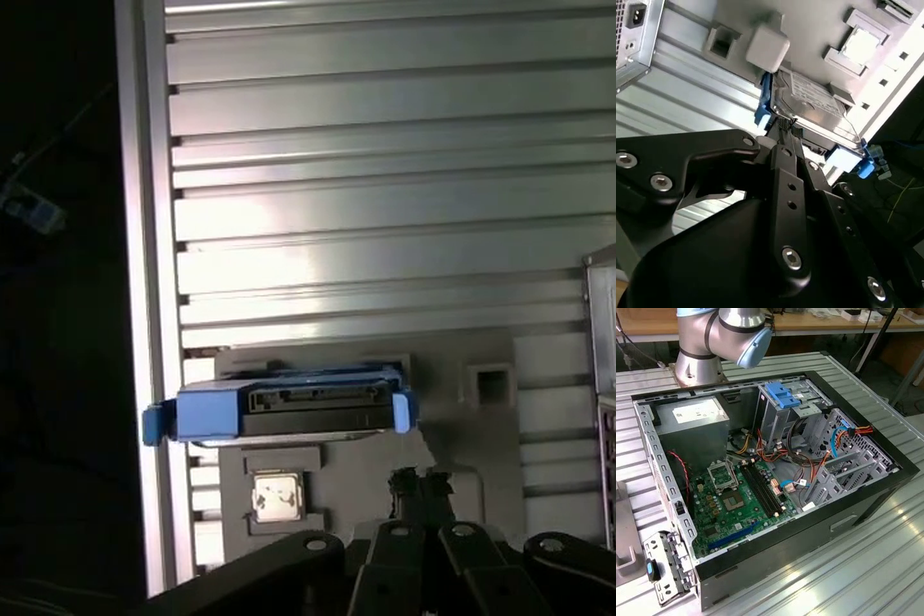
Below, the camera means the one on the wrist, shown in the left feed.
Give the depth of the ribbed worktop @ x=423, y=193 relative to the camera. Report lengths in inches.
14.8
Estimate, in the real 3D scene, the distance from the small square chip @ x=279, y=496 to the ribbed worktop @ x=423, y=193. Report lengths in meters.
0.239
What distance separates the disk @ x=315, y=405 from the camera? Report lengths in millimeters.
217
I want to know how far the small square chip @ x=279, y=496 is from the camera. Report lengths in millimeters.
347
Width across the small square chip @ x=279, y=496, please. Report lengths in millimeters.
35
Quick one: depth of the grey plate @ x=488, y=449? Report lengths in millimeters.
365
